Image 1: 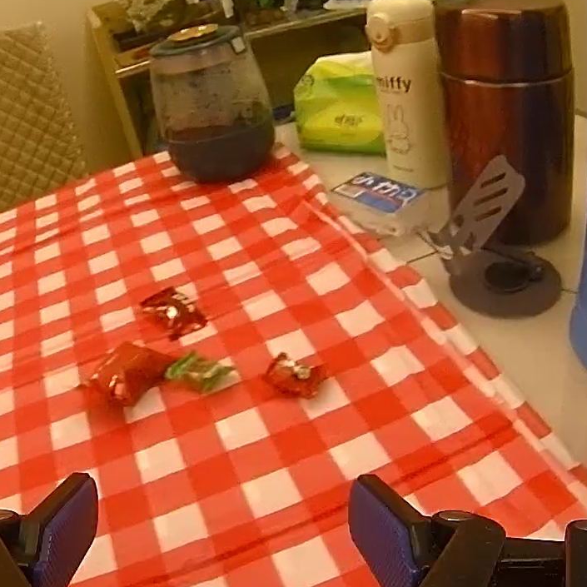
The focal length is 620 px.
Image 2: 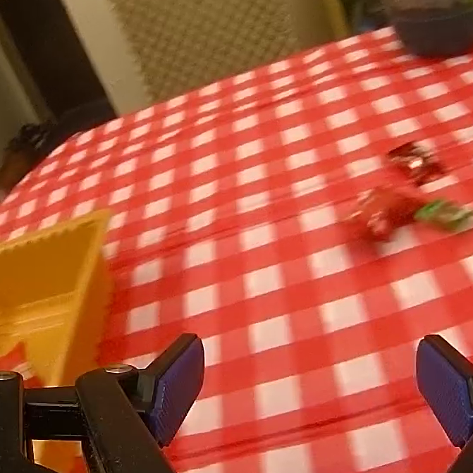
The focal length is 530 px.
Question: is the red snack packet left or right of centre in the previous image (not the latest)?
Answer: left

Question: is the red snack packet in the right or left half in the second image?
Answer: right

